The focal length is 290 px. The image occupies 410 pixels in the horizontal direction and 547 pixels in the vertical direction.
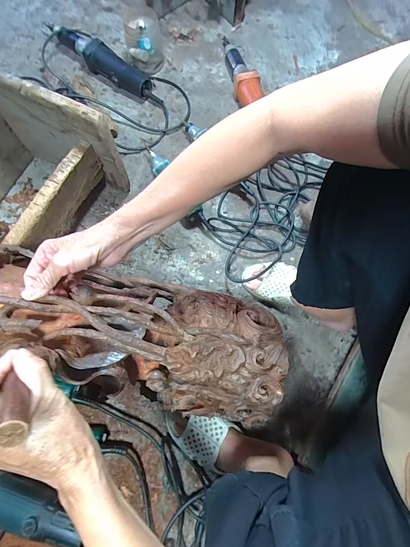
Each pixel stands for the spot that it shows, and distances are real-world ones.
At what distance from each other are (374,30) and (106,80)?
2.732 feet

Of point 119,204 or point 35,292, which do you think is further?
point 119,204

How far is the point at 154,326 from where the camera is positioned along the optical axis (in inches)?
14.58

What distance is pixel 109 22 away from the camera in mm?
904

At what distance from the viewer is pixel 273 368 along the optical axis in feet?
1.318

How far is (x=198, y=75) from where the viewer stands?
848 mm

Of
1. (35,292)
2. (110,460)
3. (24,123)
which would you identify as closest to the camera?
(35,292)

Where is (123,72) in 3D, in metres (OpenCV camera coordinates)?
(-0.217, -0.534, 0.772)

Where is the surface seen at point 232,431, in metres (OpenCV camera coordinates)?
(0.047, 0.275, 0.508)

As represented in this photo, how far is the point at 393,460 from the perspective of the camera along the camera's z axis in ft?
0.797

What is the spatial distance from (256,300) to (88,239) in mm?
407

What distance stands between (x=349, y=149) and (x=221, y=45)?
0.878 meters

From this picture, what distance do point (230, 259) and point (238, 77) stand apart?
0.492m

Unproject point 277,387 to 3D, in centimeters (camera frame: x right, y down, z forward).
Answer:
(9.9, 15.6, 39.7)

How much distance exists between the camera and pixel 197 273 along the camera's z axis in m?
0.660

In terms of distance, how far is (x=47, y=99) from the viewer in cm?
50.6

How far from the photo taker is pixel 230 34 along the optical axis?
893 millimetres

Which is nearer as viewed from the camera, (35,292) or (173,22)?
(35,292)

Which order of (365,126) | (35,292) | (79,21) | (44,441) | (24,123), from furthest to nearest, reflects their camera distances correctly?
(79,21), (24,123), (35,292), (44,441), (365,126)

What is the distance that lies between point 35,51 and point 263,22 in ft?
2.315

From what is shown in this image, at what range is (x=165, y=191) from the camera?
0.322 meters

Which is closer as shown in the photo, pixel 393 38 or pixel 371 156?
pixel 371 156

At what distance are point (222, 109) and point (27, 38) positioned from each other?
65.4cm
